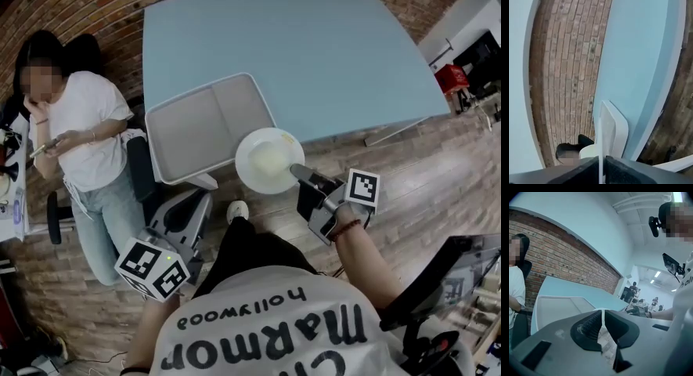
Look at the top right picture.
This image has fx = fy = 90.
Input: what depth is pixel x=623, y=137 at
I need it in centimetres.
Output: About 17.0 centimetres.
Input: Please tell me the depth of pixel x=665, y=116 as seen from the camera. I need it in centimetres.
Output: About 87.5 centimetres.
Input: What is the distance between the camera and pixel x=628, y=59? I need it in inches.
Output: About 10.1 inches.
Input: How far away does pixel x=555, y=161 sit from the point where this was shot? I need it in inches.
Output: About 47.1 inches.
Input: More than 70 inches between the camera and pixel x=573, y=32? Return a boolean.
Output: False
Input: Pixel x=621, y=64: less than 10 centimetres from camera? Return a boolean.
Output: False
